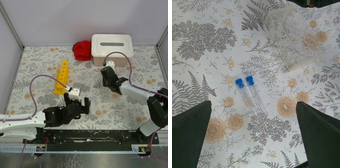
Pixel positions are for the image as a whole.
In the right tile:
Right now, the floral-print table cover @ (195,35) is 23.1 cm from the gripper tips.
